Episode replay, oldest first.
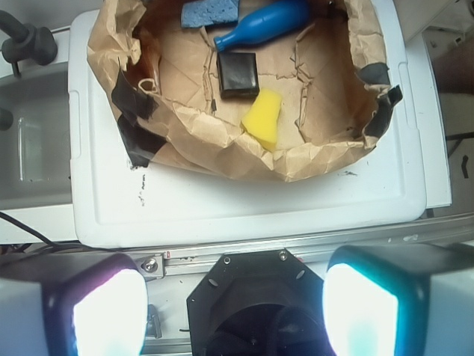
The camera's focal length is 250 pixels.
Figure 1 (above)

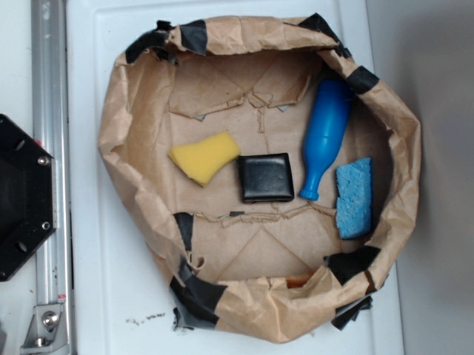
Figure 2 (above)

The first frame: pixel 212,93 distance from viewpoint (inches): 11.1
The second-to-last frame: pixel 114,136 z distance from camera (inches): 11.1
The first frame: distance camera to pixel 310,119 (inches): 11.1
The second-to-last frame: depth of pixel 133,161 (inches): 10.9
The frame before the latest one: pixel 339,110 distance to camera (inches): 10.9
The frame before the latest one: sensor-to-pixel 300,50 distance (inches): 11.3
